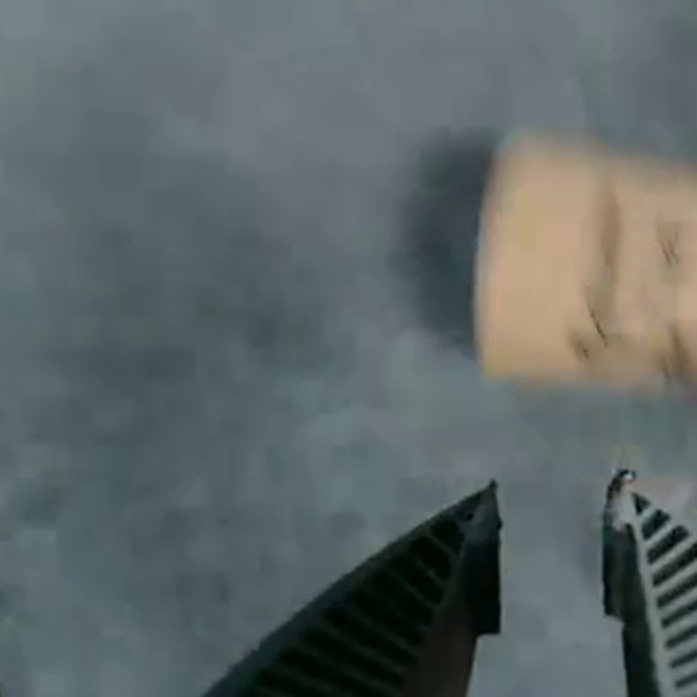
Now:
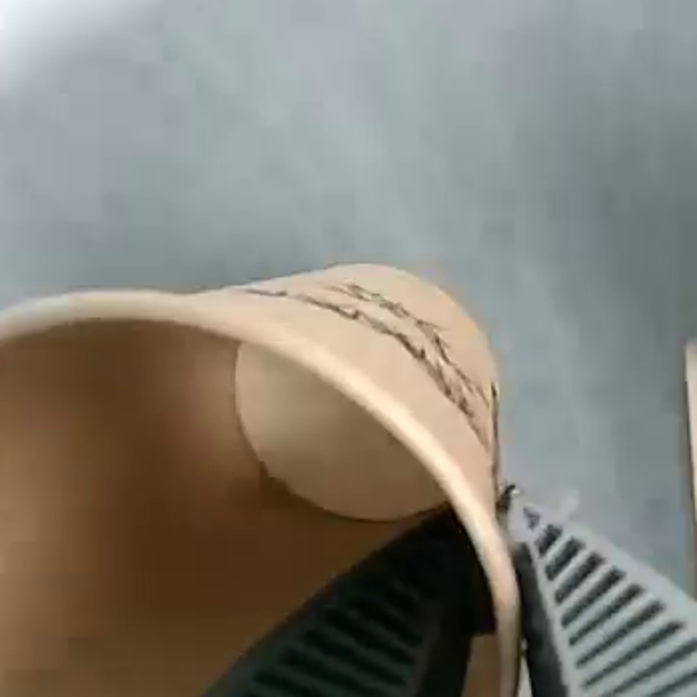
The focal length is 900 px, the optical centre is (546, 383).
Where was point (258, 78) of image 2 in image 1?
out of view
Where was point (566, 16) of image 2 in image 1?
out of view
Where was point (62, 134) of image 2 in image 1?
out of view
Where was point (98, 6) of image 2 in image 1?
out of view
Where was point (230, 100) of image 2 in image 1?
out of view
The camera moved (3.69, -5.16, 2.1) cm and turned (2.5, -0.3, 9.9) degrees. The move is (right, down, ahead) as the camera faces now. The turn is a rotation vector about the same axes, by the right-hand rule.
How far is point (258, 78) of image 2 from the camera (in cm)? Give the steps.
Match in image 1: out of view, so can't triangulate
Estimated depth ≈ 28.8 cm
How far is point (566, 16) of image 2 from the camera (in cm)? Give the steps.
Match in image 1: out of view, so can't triangulate
Estimated depth ≈ 25.9 cm
